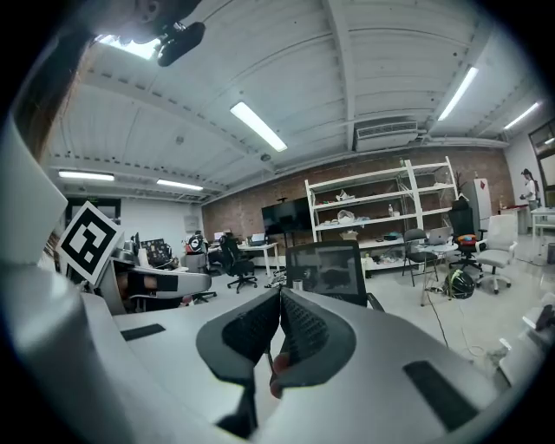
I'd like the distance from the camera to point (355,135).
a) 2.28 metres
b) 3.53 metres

a

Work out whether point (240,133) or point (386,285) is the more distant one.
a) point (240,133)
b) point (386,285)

a

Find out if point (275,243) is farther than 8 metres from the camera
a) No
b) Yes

a

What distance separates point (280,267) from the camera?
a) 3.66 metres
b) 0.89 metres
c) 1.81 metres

a

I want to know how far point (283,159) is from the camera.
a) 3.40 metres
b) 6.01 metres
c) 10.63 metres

a

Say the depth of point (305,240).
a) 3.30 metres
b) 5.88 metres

a

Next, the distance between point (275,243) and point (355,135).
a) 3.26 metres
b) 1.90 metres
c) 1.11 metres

a

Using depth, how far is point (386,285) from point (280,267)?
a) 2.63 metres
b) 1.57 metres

a

